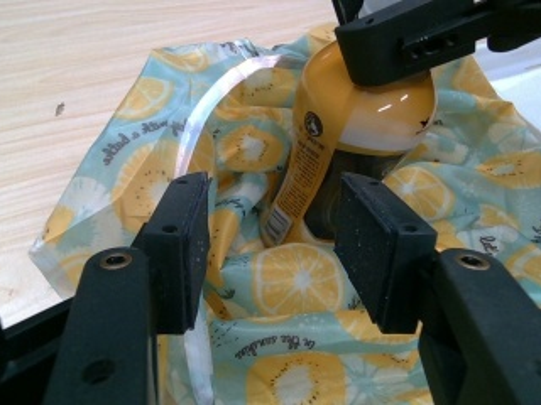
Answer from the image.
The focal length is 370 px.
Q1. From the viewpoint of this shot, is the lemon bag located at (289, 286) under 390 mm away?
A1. Yep.

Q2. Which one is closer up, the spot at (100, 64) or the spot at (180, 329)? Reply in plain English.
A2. It looks like the spot at (180, 329) is nearer.

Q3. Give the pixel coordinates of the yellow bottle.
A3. (315, 144)

